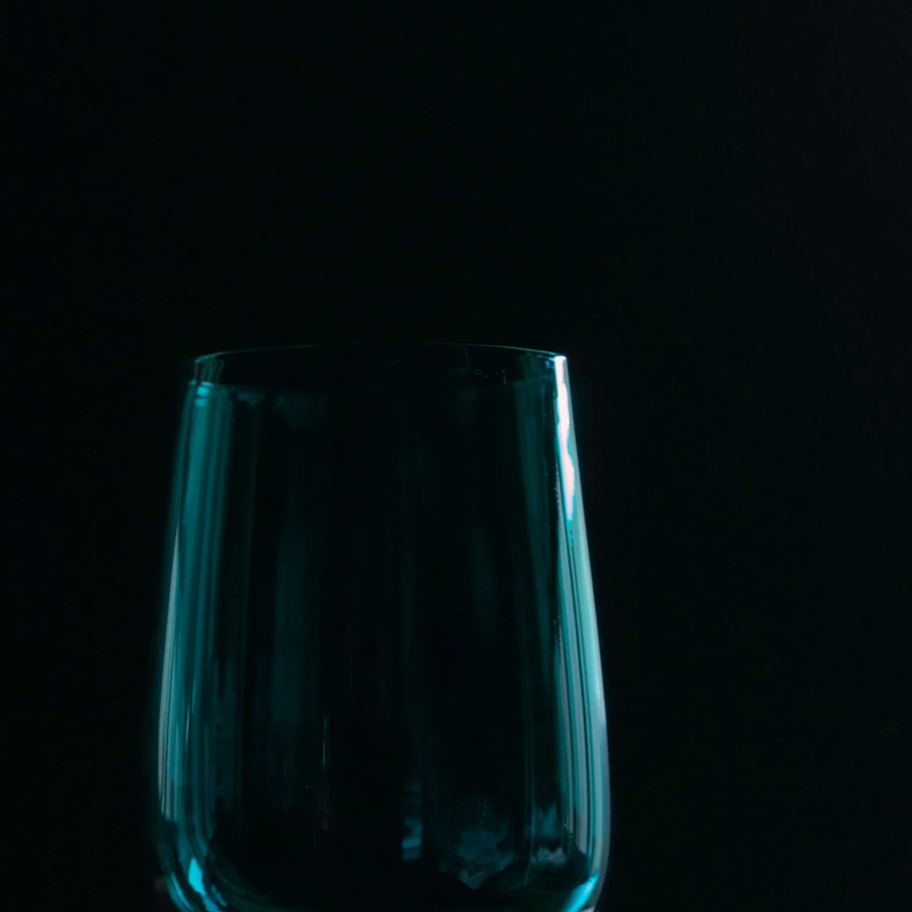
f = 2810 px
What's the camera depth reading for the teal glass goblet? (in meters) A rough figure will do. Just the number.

0.43

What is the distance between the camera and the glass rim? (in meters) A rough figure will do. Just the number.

0.44

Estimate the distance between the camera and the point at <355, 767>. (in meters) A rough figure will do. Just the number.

0.43

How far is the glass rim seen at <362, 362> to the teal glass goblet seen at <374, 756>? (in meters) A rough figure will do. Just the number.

0.06

